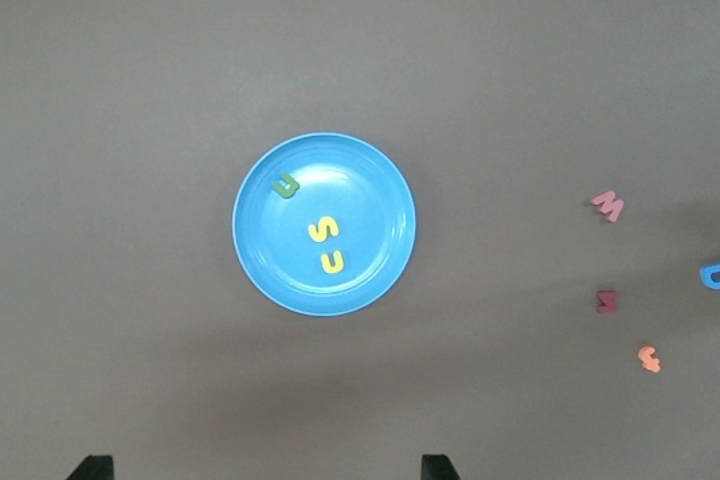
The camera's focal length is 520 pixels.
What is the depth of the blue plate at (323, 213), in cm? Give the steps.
Actual size ≈ 19.6 cm
Edge pixels: (324, 133), (324, 315)
Apparent size = 315 − 133 = 182 px
Distance from the camera = focal length × actual size / apparent size = 520 × 19.6 / 182 = 56.0 cm
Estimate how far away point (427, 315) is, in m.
0.600
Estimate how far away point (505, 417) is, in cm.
61.7
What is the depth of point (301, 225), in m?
0.578
